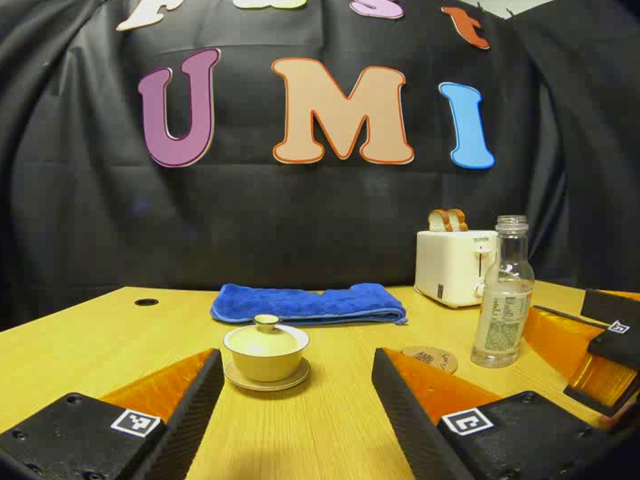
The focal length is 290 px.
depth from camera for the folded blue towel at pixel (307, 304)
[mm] The depth is 460 mm.
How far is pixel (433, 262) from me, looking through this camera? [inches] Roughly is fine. I'd say 22 in.
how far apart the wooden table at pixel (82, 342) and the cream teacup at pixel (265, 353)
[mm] approx 289 mm
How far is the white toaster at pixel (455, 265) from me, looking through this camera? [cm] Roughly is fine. Around 48 cm.
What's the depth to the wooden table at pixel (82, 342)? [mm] 276 mm or so.
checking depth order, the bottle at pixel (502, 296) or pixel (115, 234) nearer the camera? Should be the bottle at pixel (502, 296).
